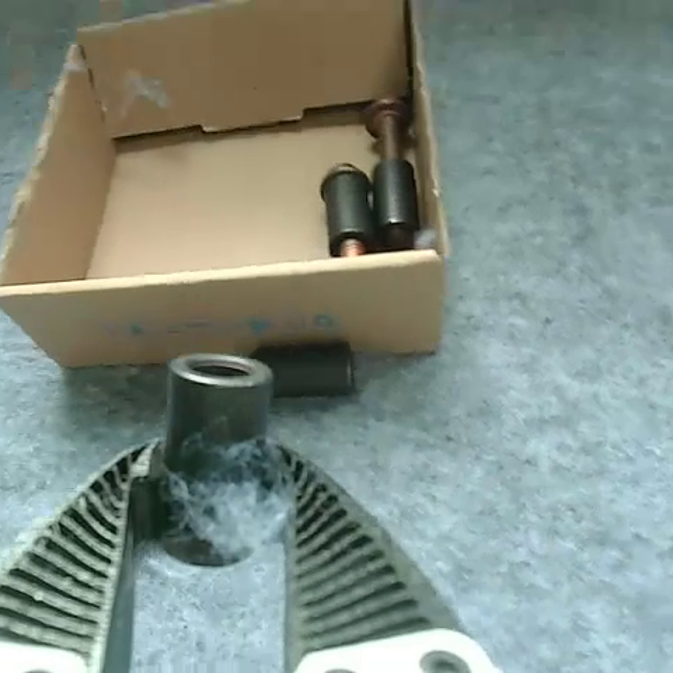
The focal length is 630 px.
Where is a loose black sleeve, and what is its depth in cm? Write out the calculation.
Location: (304, 368)
Edge pixels: (302, 344), (306, 396)
Apparent size = sqrt((306 - 302)^2 + (396 - 344)^2) = 52 px
Physical size ≈ 1.8 cm
Distance = focal length * physical size / apparent size = 630 * 1.8 / 52 = 21.8 cm
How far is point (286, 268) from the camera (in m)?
0.194
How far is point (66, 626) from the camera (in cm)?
8.0
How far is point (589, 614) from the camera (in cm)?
17.0
